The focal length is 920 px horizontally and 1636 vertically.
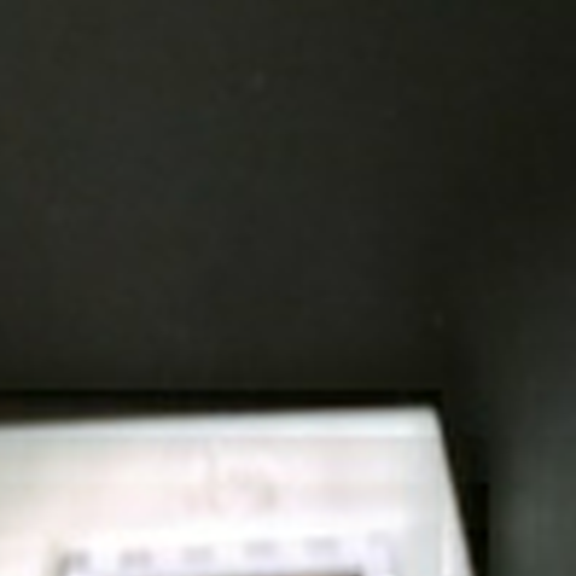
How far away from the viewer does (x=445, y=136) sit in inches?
3.39

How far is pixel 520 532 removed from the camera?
93 millimetres

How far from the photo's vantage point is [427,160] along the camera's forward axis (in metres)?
0.086

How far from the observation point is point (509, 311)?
89mm

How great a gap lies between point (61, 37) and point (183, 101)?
0.011 meters

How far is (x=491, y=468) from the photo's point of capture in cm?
9.2

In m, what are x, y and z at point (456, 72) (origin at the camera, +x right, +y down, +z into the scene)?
(0.016, -0.011, 0.085)

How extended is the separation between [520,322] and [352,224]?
0.058 feet

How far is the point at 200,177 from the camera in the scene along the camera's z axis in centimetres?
8.7

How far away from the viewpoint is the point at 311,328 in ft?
0.294

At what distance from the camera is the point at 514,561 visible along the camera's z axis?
3.68 inches

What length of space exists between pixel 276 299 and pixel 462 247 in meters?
0.018

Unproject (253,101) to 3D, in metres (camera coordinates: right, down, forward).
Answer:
(-0.003, -0.010, 0.085)

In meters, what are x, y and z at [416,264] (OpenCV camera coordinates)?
(0.012, -0.001, 0.088)

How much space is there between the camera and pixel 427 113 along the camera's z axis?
0.281ft

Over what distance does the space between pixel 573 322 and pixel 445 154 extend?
1.6 cm

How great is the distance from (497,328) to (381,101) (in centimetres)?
1.7
